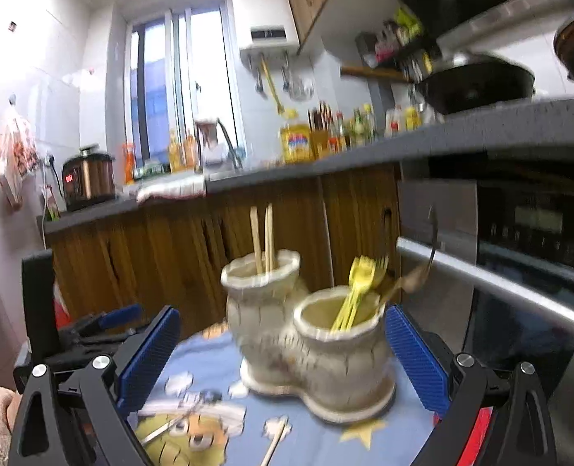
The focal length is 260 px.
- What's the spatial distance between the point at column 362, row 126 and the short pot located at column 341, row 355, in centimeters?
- About 118.0 centimeters
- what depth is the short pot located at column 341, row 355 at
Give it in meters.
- About 0.179 meters
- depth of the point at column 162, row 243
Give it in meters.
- About 0.840 meters
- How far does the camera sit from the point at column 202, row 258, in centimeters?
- About 87.7 centimeters
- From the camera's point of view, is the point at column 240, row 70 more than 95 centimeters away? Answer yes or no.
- Yes
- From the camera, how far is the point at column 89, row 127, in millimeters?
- About 1017 millimeters
